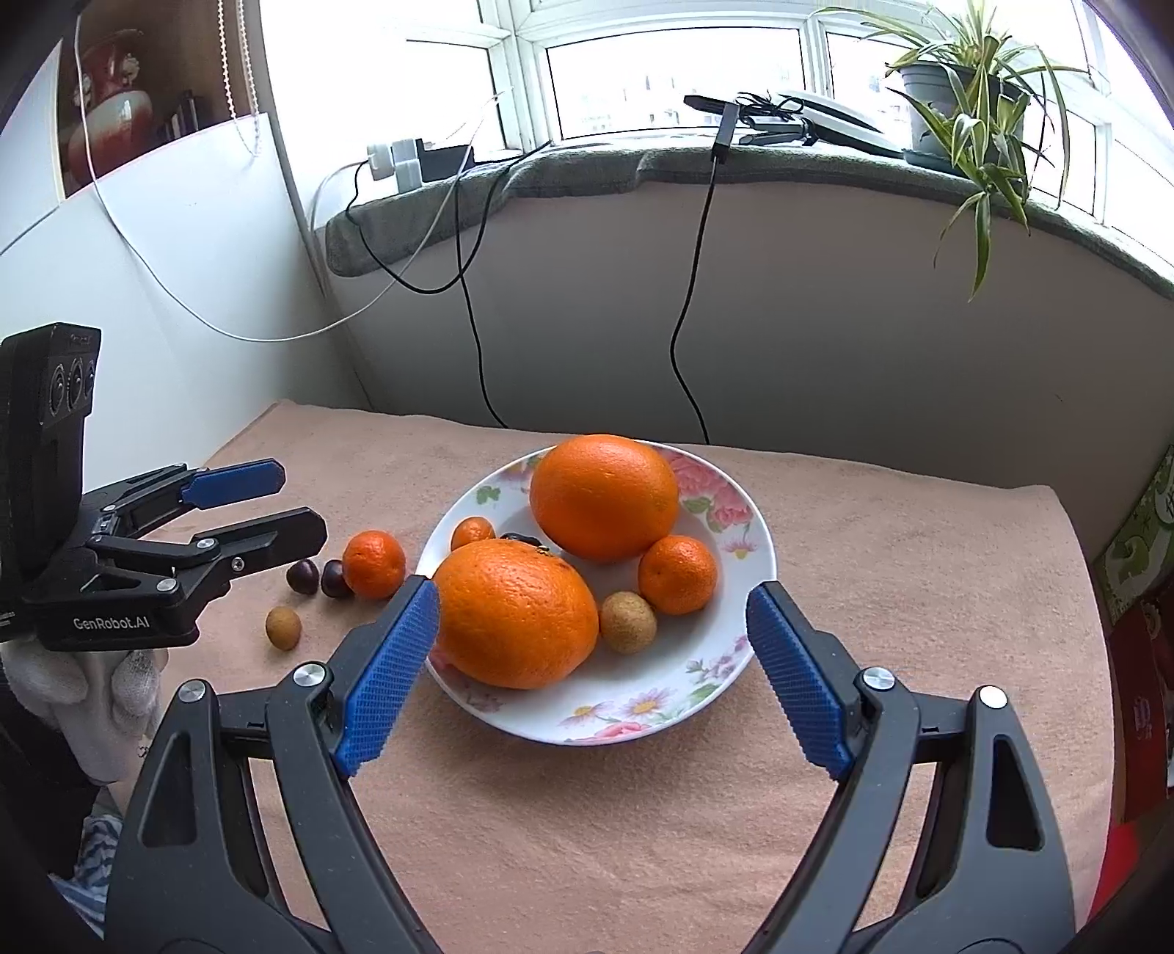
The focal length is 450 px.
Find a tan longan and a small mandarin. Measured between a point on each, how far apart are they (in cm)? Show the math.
Tan longan: at (628, 622), depth ≈ 18.8 cm
Small mandarin: at (677, 574), depth ≈ 19.3 cm
Gap in the image plane ≈ 3.0 cm
Depth gap = 19.3 - 18.8 = 0.5 cm
Straight-line distance = √(gap in the image plane² + depth gap²) = √(3.0² + 0.5²) = 3.0 cm
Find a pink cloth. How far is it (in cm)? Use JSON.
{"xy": [624, 845], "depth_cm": 13.3}
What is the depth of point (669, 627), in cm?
20.3
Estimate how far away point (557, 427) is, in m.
0.528
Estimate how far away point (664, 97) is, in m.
0.842
